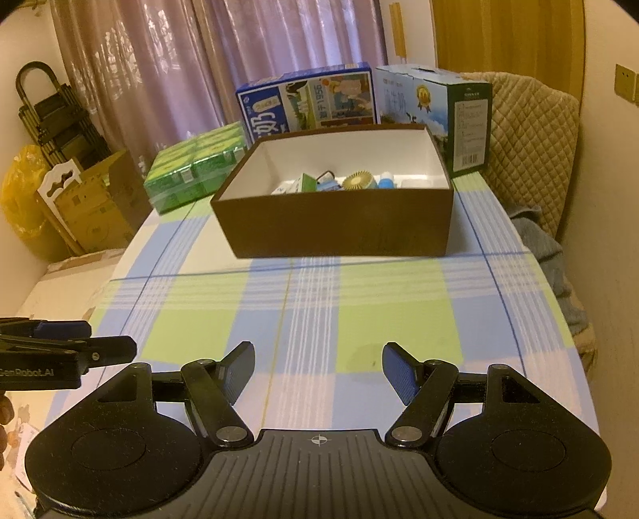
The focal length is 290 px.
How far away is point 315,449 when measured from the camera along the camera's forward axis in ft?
0.174

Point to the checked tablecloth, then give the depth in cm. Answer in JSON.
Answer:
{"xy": [360, 304], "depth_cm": 39.2}

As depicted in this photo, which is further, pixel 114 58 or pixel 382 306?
pixel 114 58

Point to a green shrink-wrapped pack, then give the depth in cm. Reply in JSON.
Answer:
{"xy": [196, 172], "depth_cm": 61.8}

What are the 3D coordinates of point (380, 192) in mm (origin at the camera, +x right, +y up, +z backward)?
(76, 105, -356)

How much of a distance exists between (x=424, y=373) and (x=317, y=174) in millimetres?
583

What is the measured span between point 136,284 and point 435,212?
1.760 ft

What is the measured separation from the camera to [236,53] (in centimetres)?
116.0

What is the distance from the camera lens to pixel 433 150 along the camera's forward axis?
453 millimetres

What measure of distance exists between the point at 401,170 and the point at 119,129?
1857mm

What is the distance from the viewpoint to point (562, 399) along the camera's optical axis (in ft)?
0.763

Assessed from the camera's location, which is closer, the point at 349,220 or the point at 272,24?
the point at 349,220

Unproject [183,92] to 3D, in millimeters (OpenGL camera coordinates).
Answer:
(-759, 1030, -1320)

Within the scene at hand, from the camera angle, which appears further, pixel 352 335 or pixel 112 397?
pixel 352 335

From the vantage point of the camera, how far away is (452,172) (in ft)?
1.779

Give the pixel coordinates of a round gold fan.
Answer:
(356, 181)

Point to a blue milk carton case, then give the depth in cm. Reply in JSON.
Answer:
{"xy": [308, 100], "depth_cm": 53.2}

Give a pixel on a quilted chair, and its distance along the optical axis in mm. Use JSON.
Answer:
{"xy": [531, 140], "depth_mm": 597}

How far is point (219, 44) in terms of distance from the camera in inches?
43.08

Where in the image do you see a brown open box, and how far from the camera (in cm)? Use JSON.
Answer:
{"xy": [340, 228], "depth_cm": 41.2}

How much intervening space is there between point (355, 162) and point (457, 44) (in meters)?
0.427

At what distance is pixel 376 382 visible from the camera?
0.312 m

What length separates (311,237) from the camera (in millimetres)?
435
